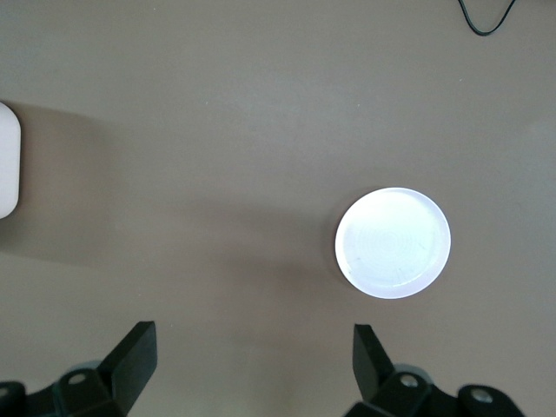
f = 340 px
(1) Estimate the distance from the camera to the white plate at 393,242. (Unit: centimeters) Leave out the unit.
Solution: 55.7
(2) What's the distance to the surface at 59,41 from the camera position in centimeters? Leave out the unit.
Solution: 53.0
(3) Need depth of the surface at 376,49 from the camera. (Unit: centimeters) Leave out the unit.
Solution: 51.6
